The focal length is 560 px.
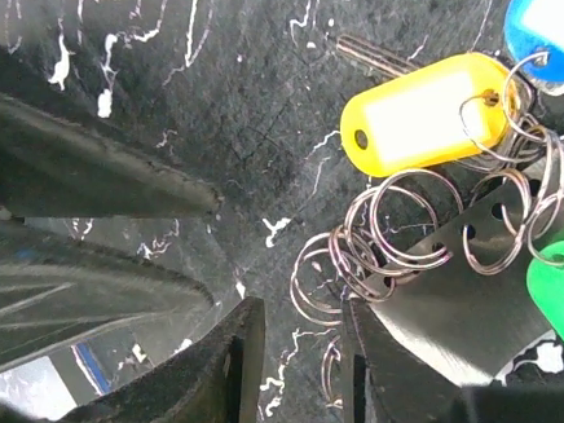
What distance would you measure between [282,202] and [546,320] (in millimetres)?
86

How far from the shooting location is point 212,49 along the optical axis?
0.183 metres

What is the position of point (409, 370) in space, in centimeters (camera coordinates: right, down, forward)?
(2.1, 2.6, 8.9)

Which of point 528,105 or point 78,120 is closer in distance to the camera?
point 528,105

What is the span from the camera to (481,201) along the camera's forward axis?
127 millimetres

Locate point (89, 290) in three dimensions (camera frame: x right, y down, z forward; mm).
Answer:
(-49, 21, 148)

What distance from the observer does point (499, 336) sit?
135 mm

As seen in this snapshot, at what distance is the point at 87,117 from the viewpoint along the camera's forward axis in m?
0.161

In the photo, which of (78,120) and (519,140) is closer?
(519,140)

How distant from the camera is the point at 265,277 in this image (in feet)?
0.642

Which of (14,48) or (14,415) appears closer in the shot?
(14,415)

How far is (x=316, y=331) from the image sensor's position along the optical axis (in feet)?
0.607

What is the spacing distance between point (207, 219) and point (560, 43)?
138 millimetres

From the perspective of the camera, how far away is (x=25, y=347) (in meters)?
0.162

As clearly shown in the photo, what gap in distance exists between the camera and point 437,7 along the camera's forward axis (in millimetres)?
125

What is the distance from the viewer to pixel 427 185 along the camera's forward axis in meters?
0.139

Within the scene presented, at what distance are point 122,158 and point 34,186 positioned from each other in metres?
0.034

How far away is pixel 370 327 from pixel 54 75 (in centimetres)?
20.8

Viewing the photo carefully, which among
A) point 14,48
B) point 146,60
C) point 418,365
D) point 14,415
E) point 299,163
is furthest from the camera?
point 14,48

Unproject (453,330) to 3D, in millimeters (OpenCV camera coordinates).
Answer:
(46, 32, 144)

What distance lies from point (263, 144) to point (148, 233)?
90mm

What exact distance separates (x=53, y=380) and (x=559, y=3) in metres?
0.391

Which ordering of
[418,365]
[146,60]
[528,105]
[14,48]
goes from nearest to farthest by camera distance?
[418,365]
[528,105]
[146,60]
[14,48]
